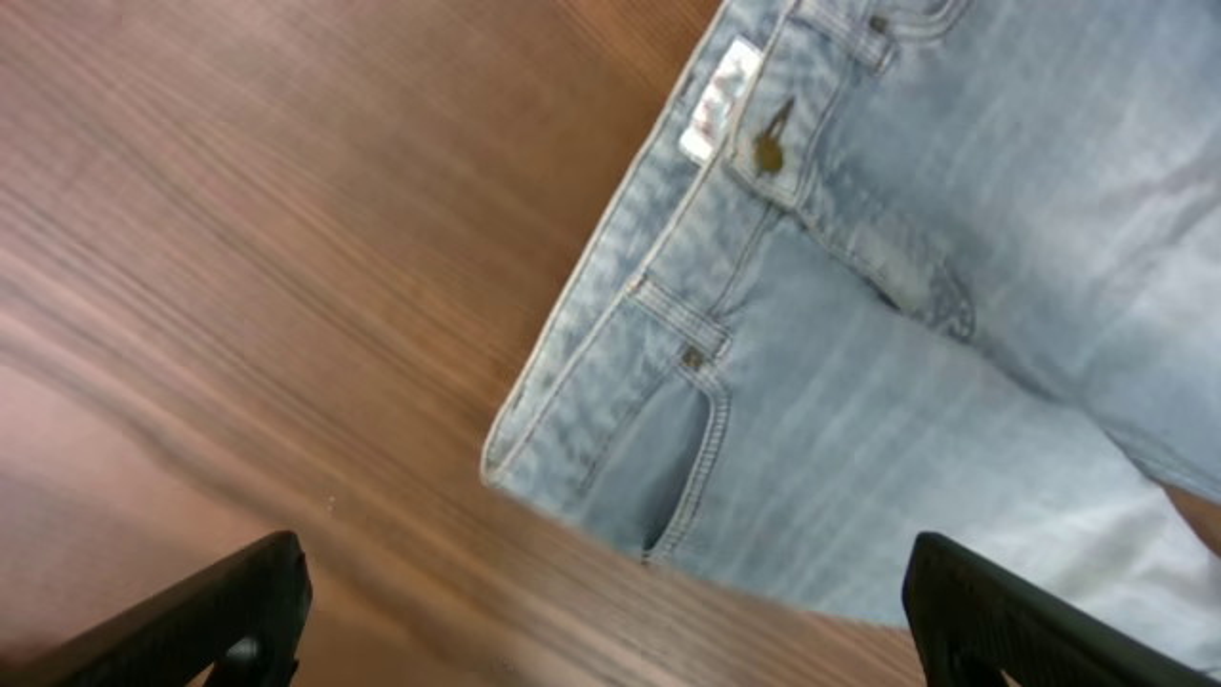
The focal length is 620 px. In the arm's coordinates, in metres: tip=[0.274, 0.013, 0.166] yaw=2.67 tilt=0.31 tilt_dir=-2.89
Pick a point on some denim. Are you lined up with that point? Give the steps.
Denim: at (880, 342)
Going straight down, the gripper lands at: (511, 320)
Gap right in the image ≈ 0.184 m
Gap up in the image ≈ -0.020 m
Image right, in the arm's axes = (cos(yaw), sin(yaw)) = (cos(2.67), sin(2.67)) = (-0.891, 0.454)
Image up, in the arm's axes = (-sin(yaw), cos(yaw)) = (-0.454, -0.891)
Move = gap right × image right + gap up × image up = 0.184 × (-0.891, 0.454) + (-0.020) × (-0.454, -0.891) = (-0.155, 0.101) m
Goal = tip + move = (0.274, 0.013) + (-0.155, 0.101) = (0.119, 0.114) m
Length of the move = √((-0.155)² + 0.101²) = 0.185 m
Lined up (within 0.02 m)? 0.185 ≥ 0.02, so no
